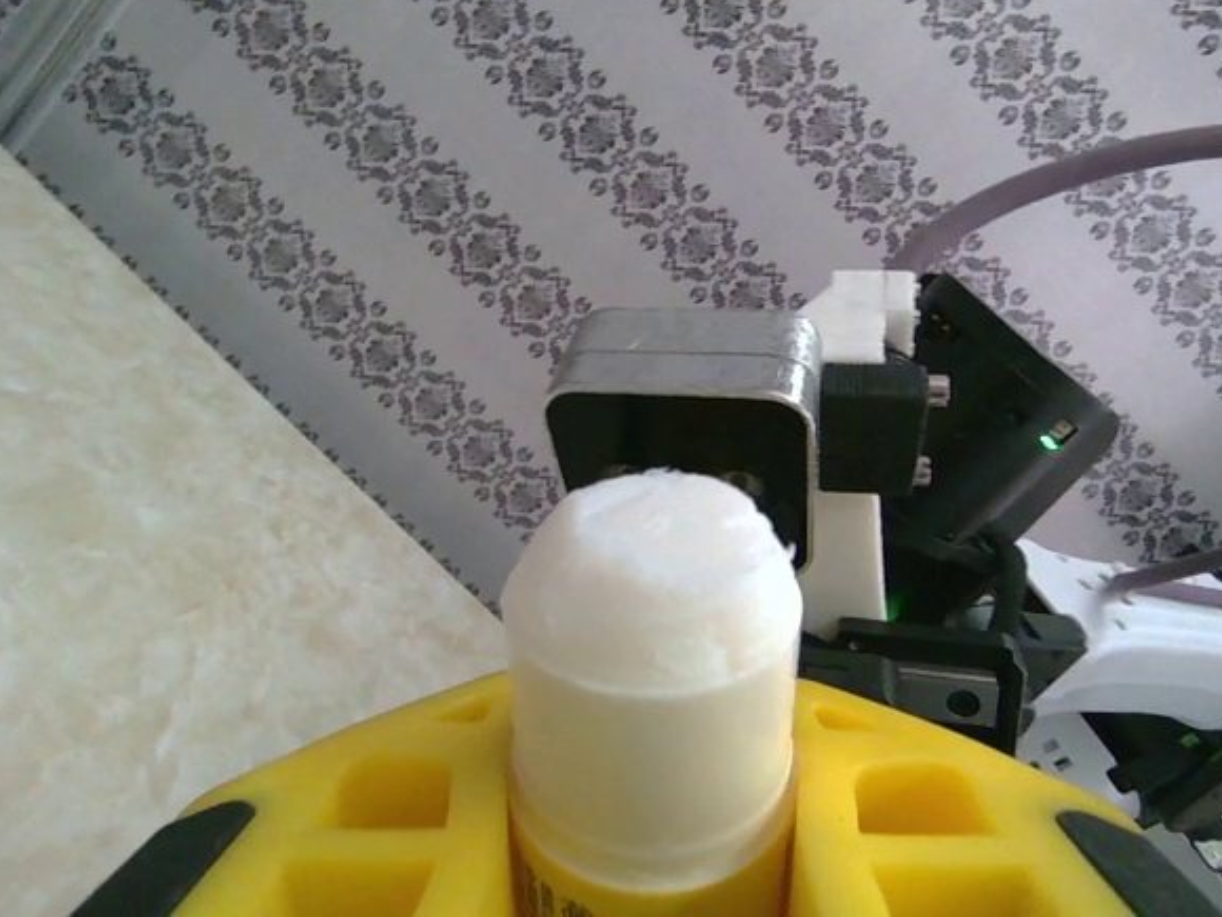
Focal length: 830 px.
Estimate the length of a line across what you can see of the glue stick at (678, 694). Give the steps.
Actual size ~ 2.1 cm
Edges: (513, 694), (793, 694)
Size in pixels = 793 - 513 = 280 px
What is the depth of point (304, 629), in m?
0.537
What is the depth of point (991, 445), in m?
0.203
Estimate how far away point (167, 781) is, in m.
0.401
